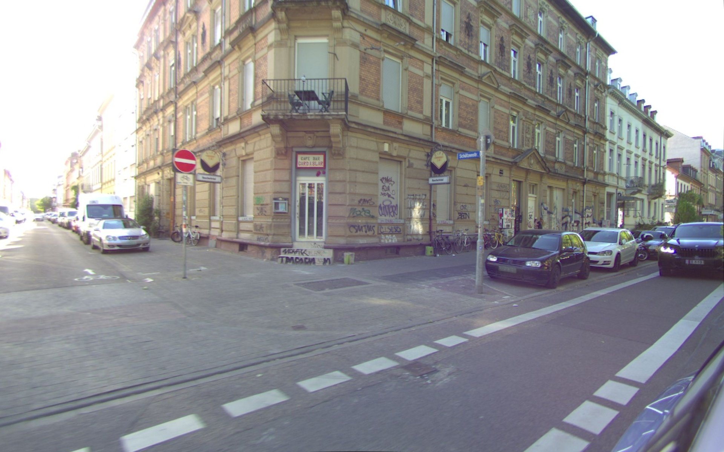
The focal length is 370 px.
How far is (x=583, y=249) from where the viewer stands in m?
10.8

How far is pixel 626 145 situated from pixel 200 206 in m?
36.7

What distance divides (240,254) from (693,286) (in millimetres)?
13946

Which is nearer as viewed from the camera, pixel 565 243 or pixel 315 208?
pixel 565 243

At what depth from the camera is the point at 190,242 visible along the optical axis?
66.2ft

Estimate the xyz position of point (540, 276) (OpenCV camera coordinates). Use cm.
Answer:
(448, 129, 916)

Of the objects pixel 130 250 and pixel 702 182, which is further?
pixel 702 182

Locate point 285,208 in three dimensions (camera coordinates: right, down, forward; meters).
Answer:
(-2.47, -0.42, 12.92)

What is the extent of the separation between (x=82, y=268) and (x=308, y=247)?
21.5 feet

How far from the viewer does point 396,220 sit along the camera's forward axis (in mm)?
14551

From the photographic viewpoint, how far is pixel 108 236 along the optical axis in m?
15.0

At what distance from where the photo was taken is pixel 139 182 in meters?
30.2

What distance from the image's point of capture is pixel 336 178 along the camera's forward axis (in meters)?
12.8

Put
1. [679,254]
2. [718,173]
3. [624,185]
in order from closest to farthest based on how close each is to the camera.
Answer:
[679,254], [624,185], [718,173]

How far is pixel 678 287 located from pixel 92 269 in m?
15.7

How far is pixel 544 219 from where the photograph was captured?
21899 millimetres

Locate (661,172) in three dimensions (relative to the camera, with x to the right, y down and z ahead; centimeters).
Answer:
(3613, -566, 4437)

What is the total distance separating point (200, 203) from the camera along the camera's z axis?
62.6 feet

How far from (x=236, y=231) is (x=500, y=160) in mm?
13552

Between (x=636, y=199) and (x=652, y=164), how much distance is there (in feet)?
24.4

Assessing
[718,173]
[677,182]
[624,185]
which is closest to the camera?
[624,185]

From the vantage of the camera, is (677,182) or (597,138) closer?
(597,138)

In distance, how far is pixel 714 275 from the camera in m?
11.5
